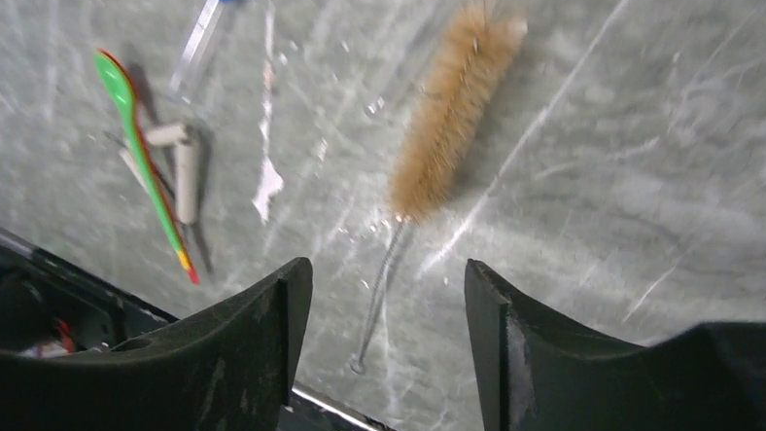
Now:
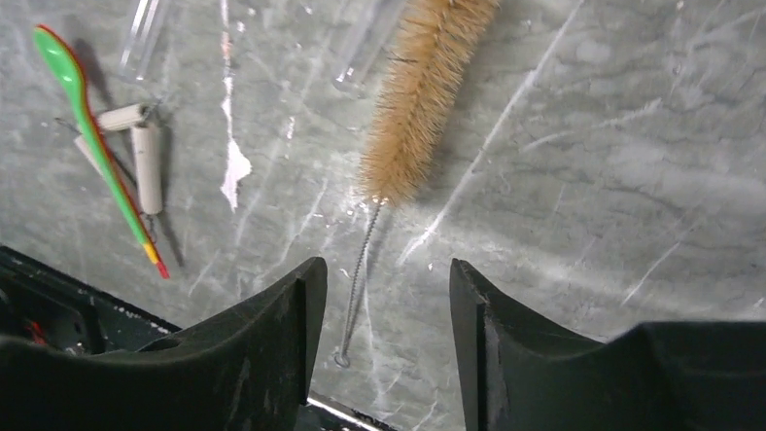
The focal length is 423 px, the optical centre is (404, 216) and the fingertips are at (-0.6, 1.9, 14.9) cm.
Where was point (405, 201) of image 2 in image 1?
[426, 220]
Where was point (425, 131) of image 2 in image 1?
[447, 158]
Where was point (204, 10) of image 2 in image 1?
[250, 42]
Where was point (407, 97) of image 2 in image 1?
[433, 127]
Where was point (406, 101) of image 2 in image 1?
[432, 130]
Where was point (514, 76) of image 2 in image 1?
[529, 112]
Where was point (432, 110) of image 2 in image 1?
[454, 139]
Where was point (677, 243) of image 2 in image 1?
[672, 267]
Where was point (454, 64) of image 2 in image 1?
[476, 101]
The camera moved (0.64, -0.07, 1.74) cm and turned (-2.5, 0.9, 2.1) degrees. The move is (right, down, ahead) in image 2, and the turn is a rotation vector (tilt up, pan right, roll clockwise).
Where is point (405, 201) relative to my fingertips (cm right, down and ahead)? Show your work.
Match in image 1: (426, 220)
Lens distortion: small
Without the rotation = (426, 220) rotated by (2.5, -0.9, -2.1) degrees = (419, 201)
Disparity in x = 419 - 405 = 14 px
Pixels from centre = 419 - 404 = 15 px
Depth = (focal length * move right - pixels from centre * move ahead) / disparity = (423 * 0.64 - 15 * 1.74) / 14 = (270.72 - 26.1) / 14 = 244.62 / 14 = 17.5 cm
Right of the camera = (x - centre x) * depth / focal length = (405 - 404) * 17.5 / 423 = 0.0 cm
Down from the camera = (y - centre y) * depth / focal length = (201 - 216) * 17.5 / 423 = -0.6 cm
Offset = (right, down, depth) - fingertips = (0.0, -0.6, 17.5) - (-0.6, 1.9, 14.9) = (0.6, -2.5, 2.6) cm
Between the fingers? no
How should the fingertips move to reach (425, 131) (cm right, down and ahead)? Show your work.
Match in image 1: (447, 158)
Lens distortion: small
Without the rotation = (447, 158) rotated by (2.5, -0.9, -2.1) degrees = (438, 138)
Disparity in x = 438 - 425 = 13 px
Pixels from centre = 438 - 404 = 34 px
Depth = (focal length * move right - pixels from centre * move ahead) / disparity = (423 * 0.64 - 34 * 1.74) / 13 = (270.72 - 59.16) / 13 = 211.56 / 13 = 16.3 cm
Right of the camera = (x - centre x) * depth / focal length = (425 - 404) * 16.3 / 423 = 0.8 cm
Down from the camera = (y - centre y) * depth / focal length = (131 - 216) * 16.3 / 423 = -3.3 cm
Offset = (right, down, depth) - fingertips = (0.8, -3.3, 16.3) - (-0.6, 1.9, 14.9) = (1.4, -5.2, 1.4) cm
Between the fingers? no
